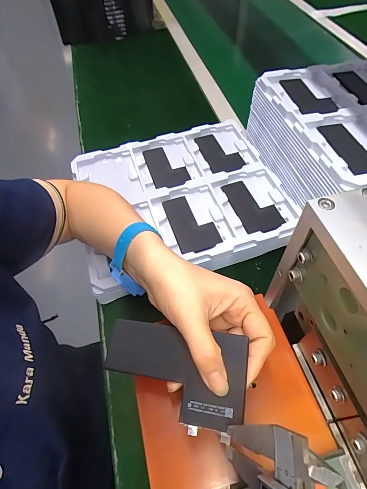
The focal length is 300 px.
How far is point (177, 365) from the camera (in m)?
0.21
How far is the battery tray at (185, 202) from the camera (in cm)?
48.6
